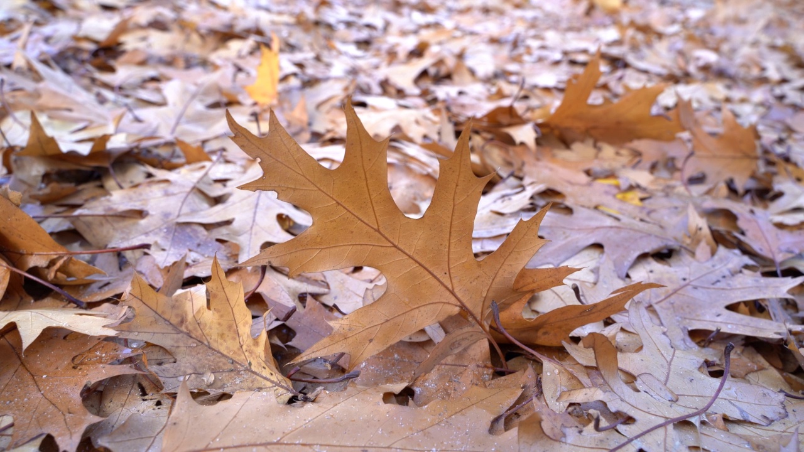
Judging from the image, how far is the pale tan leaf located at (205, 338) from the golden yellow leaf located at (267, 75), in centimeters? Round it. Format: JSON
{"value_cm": 27}
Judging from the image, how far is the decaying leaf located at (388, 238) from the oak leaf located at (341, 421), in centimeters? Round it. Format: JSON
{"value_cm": 7}
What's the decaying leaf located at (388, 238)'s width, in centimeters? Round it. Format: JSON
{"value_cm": 10}
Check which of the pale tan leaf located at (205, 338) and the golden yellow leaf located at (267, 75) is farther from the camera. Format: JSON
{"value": "golden yellow leaf"}
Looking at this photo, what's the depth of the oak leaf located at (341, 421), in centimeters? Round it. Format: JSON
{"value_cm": 19}
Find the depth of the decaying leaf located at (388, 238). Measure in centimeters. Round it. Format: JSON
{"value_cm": 21}
